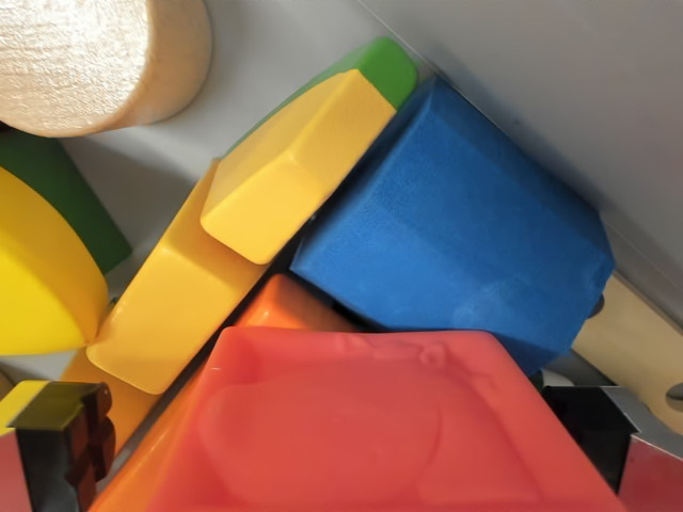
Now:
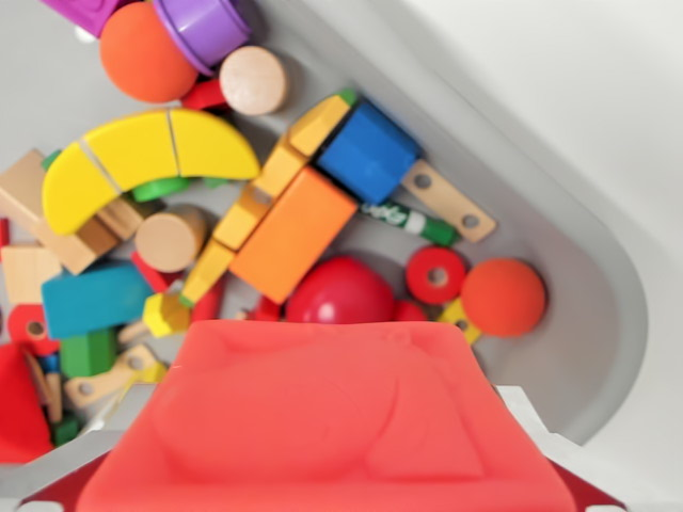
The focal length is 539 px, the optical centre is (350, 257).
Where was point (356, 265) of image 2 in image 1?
out of view
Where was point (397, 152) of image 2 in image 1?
[557, 256]
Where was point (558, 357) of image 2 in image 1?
out of view
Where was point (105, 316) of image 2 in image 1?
out of view
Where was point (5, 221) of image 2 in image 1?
out of view
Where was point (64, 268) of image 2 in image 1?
out of view
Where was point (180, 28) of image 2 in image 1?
out of view
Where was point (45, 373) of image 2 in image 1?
out of view
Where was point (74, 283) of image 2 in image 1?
out of view
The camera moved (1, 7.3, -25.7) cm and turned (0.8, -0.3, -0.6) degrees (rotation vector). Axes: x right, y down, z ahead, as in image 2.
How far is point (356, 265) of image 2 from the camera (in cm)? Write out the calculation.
Match in image 1: out of view, so can't triangulate
Depth by eye ≈ 39.3 cm
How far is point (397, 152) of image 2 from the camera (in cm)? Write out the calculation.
Match in image 1: (557, 256)
Lens distortion: small
With the camera's turn undone = (557, 256) rotated by (-0.8, 0.3, 0.6) degrees = (560, 266)
Disparity in x = 560 - 397 = 163 px
Pixels from centre = 560 - 350 = 210 px
Depth = (focal length * move right - pixels from centre * move ahead) / disparity = (539 * 1 - 210 * (-25.7)) / 163 = (539 - (-5397)) / 163 = 5936 / 163 = 36.4 cm
